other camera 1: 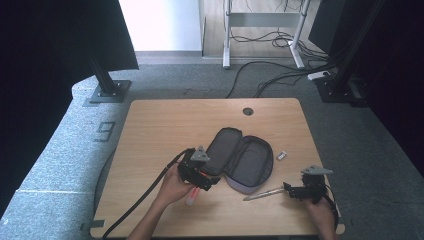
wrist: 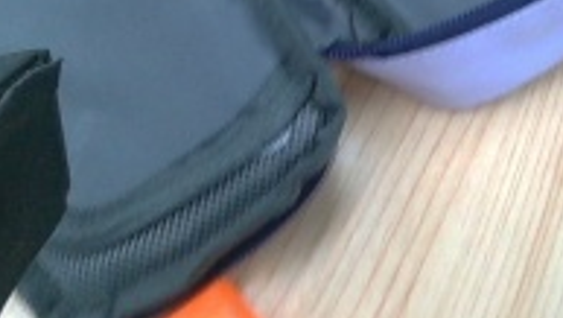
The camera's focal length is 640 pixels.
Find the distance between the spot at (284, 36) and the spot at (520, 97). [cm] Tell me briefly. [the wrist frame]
roughly 8.3cm

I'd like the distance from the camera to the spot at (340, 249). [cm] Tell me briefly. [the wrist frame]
The spot at (340, 249) sits about 18.5cm away.

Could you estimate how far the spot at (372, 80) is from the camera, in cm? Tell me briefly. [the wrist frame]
Depth: 20.2cm.

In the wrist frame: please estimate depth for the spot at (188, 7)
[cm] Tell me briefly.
I'd say 17.9cm.

